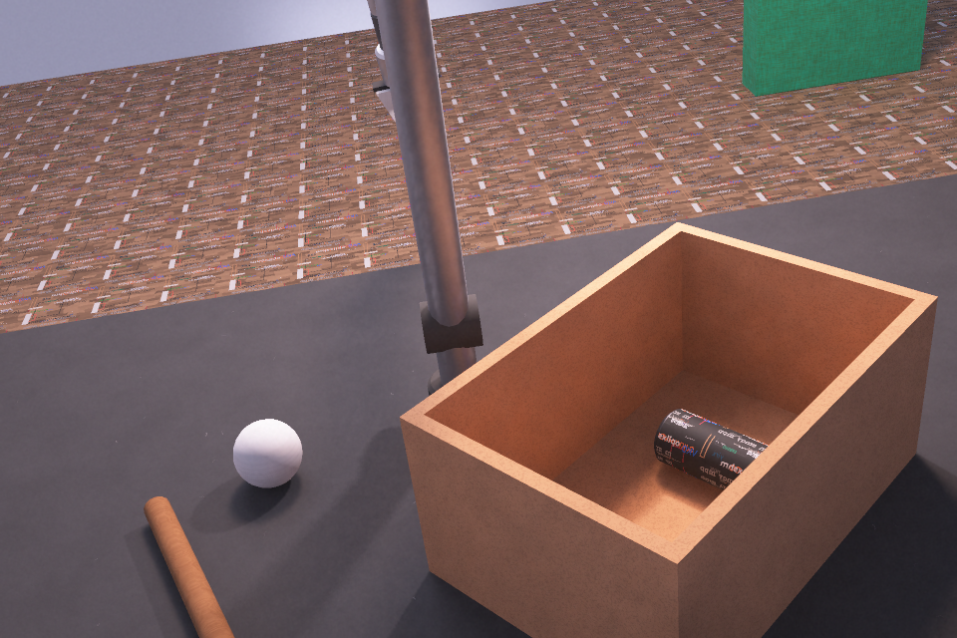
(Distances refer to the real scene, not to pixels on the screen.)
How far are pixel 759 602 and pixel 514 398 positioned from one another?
0.850 feet

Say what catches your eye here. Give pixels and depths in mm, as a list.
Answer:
- ball [267,454]: 994 mm

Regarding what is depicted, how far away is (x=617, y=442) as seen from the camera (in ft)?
3.372

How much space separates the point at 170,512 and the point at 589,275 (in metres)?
0.584

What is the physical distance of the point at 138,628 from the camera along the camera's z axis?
2.947 ft

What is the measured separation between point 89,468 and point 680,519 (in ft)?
1.994

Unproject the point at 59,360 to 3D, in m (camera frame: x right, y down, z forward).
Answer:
(-0.512, 0.051, 1.283)

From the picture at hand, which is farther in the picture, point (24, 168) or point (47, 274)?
point (24, 168)

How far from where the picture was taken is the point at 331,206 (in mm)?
3469

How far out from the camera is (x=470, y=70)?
14.591 ft

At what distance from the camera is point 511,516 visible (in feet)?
2.547

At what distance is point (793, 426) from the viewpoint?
76.2 cm

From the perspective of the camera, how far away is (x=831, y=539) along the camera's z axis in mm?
869

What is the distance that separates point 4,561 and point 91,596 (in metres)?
0.115

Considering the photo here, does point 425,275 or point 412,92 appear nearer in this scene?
point 412,92

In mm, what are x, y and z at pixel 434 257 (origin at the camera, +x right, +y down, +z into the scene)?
(-41, -56, 967)

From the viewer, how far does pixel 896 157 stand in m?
3.301

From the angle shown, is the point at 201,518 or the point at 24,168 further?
the point at 24,168
